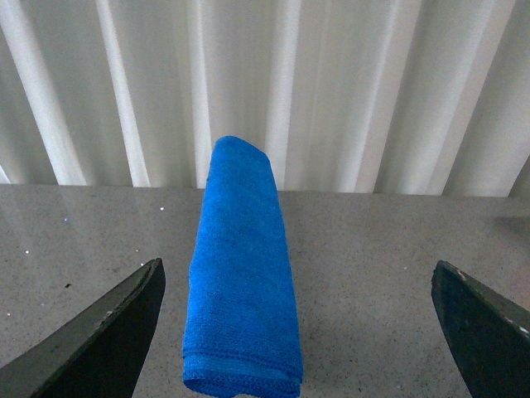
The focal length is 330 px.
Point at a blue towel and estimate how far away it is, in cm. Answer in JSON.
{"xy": [242, 337], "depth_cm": 24.9}
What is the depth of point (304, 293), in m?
0.47
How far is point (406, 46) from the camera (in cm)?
55.9
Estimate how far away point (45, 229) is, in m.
0.57
